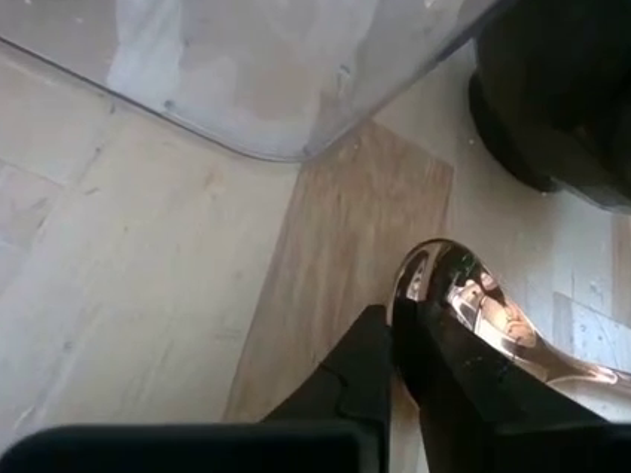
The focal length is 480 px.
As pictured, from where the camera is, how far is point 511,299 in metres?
0.129

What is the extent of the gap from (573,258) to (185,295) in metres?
0.121

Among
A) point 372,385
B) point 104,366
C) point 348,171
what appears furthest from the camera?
point 348,171

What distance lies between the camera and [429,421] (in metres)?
0.081

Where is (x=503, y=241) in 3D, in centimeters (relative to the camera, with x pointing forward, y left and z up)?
(13.7, -5.5, -0.2)

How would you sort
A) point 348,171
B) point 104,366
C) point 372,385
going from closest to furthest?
point 372,385 < point 104,366 < point 348,171

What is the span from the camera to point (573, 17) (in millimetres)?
98

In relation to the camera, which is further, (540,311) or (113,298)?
(540,311)

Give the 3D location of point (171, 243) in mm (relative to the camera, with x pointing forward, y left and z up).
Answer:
(100, 28, -1)

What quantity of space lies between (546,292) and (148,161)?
0.370ft

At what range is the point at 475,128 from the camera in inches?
5.92

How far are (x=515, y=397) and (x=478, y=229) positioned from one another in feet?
0.259

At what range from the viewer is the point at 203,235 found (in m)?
0.101

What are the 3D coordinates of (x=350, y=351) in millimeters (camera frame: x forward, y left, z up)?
(79, -6, -19)

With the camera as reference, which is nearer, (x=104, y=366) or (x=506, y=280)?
(x=104, y=366)

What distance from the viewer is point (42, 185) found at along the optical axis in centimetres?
9.5

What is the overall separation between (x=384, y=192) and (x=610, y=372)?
0.083m

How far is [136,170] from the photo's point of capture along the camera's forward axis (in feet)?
0.338

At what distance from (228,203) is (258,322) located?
2.6 centimetres

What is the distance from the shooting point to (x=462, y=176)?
0.140 meters

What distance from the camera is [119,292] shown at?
93 millimetres

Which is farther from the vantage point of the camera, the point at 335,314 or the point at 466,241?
the point at 466,241
